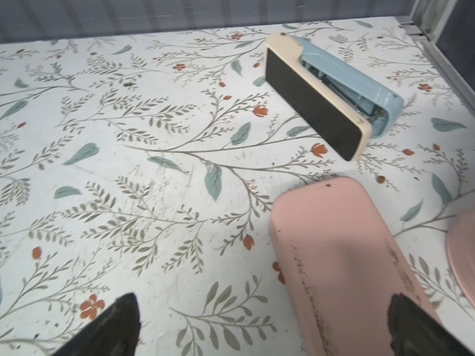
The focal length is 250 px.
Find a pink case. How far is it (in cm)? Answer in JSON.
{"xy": [344, 264], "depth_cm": 14.8}
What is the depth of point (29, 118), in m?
0.267
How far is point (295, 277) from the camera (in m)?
0.145
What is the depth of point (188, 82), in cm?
29.8
